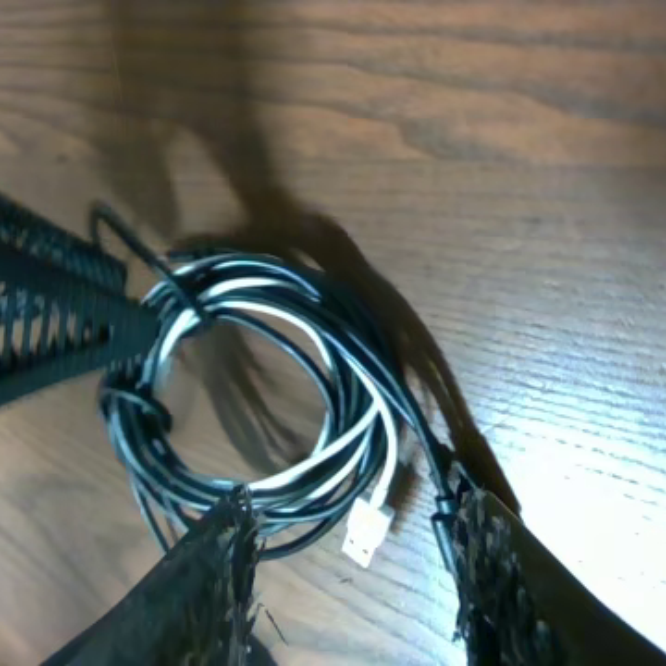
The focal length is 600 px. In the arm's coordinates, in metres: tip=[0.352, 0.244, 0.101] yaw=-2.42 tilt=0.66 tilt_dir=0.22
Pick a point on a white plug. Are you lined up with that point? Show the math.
White plug: pixel (370, 518)
Going straight down, the gripper lands at: (545, 406)
Error right in the picture ~ -0.061 m
Error up in the picture ~ -0.051 m
Picture right, in the arm's axes = (cos(yaw), sin(yaw)) = (cos(-2.42), sin(-2.42)) = (-0.751, -0.661)
Picture up, in the arm's axes = (-sin(yaw), cos(yaw)) = (0.661, -0.751)
Move = error right * picture right + error up * picture up = -0.061 * (-0.751, -0.661) + (-0.051) * (0.661, -0.751) = (0.012, 0.079) m
Target = tip + move = (0.352, 0.244) + (0.012, 0.079) = (0.364, 0.323) m
Distance to move = sqrt(0.012**2 + 0.079**2) = 0.080 m
Lined up (within 0.02 m)? 0.080 >= 0.02, so no
